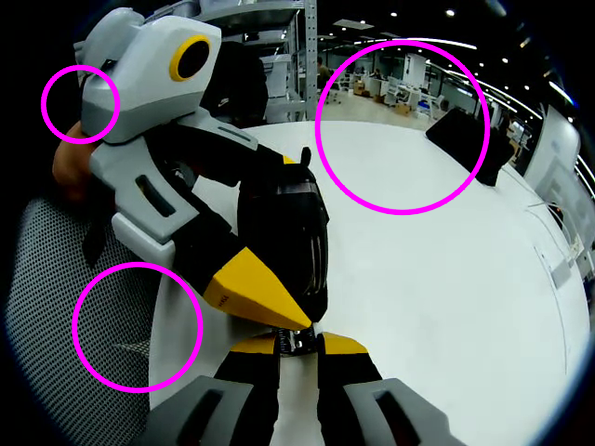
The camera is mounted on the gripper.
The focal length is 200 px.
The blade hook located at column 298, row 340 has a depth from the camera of 0.11 m.
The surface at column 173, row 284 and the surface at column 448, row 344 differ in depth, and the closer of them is the surface at column 448, row 344.
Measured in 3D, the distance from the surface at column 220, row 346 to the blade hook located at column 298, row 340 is 0.06 m.
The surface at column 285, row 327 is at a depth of 0.09 m.
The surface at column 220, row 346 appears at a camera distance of 0.12 m.
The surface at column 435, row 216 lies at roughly 0.20 m from the camera.
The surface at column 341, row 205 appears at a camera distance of 0.21 m.
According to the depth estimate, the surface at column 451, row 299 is 0.14 m from the camera.
